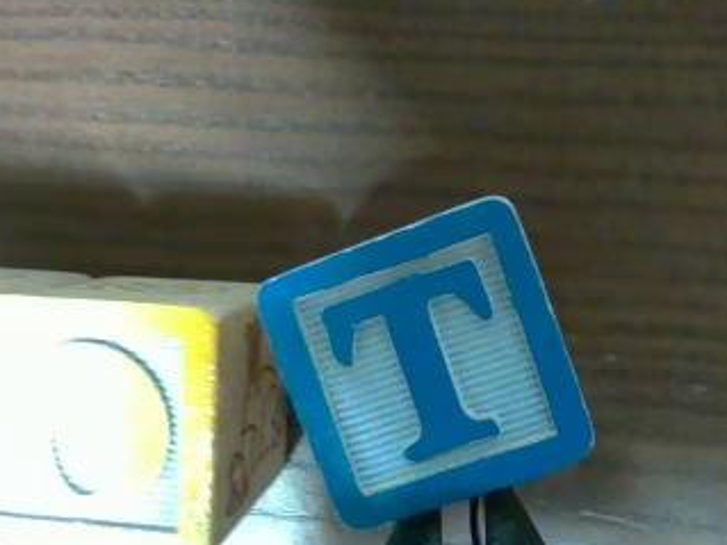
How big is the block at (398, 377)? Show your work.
Real size ~ 2.9 cm
Opposite edges: (296, 415), (555, 321)
Size in the image = sqrt((555 - 296)**2 + (415 - 321)**2) = 276 px
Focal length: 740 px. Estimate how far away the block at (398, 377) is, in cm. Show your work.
Distance from the camera = focal length * real size / size in the image = 740 * 2.9 / 276 = 7.8 cm
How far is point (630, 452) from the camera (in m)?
0.109
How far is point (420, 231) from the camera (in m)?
0.077
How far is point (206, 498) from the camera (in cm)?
8.2
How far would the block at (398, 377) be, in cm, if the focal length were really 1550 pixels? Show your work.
Distance from the camera = focal length * real size / size in the image = 1550 * 2.9 / 276 = 16.3 cm
